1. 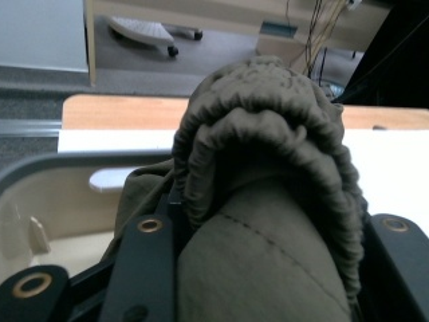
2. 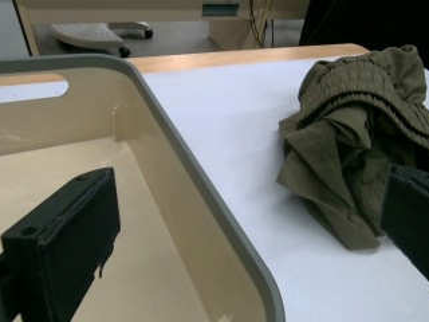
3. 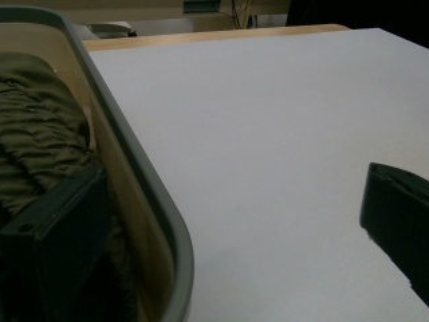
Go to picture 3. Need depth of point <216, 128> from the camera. Point <216, 128> is at a depth of 0.29 meters.
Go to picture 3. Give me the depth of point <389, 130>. The z-distance from the camera to point <389, 130> is 0.32 meters.
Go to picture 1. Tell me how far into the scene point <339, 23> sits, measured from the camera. The depth of point <339, 23> is 1.51 meters.
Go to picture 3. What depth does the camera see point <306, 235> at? The camera's distance to point <306, 235> comes out to 0.20 meters.
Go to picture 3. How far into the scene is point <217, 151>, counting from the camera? The estimated depth of point <217, 151> from the camera is 0.26 meters.
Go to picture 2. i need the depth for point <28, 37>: From where the picture was taken, point <28, 37> is about 1.21 meters away.
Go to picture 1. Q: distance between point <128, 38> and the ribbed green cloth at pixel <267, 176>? The distance separating point <128, 38> and the ribbed green cloth at pixel <267, 176> is roughly 1.95 meters.
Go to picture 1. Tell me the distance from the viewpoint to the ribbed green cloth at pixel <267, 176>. The depth of the ribbed green cloth at pixel <267, 176> is 0.07 meters.
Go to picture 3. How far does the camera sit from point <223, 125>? From the lens, point <223, 125> is about 0.29 meters away.
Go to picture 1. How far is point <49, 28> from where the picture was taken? The depth of point <49, 28> is 1.17 meters.
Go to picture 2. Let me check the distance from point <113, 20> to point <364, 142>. The Euclidean distance from point <113, 20> to point <364, 142> measures 1.43 meters.
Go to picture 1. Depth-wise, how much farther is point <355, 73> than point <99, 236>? Measured from the camera, point <355, 73> sits behind point <99, 236> by 1.26 meters.
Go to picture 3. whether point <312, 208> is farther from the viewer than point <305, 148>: No.
